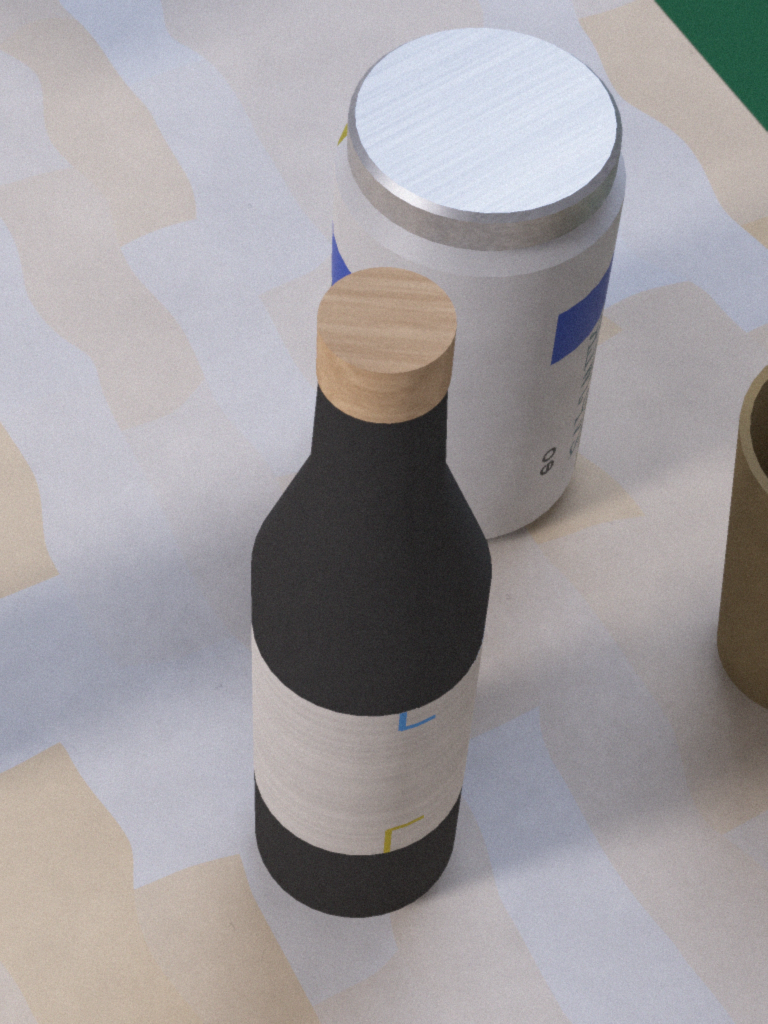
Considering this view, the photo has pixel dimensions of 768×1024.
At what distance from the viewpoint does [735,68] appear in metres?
2.07

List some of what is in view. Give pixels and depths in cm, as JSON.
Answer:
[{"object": "jar", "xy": [502, 233], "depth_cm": 60.2}]

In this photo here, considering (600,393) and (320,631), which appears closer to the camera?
(320,631)

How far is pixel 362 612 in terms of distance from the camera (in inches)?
20.52

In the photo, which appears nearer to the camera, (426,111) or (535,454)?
(426,111)

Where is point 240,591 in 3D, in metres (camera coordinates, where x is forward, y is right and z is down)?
(0.707, -0.046, 0.025)

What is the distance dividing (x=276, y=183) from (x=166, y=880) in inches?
11.18

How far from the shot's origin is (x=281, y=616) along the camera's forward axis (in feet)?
1.75

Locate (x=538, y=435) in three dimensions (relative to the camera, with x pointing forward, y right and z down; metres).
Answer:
(0.681, 0.048, -0.024)

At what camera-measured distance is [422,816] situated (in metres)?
0.60

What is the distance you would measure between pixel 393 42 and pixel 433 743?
0.38 meters

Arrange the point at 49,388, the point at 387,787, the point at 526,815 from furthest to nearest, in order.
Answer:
the point at 49,388
the point at 526,815
the point at 387,787

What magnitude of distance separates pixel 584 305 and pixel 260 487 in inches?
5.64

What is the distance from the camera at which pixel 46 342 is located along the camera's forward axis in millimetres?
765

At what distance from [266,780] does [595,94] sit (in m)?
0.21

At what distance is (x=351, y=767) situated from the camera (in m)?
0.57

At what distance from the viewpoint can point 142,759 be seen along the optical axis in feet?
2.20

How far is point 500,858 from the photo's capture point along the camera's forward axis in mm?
656
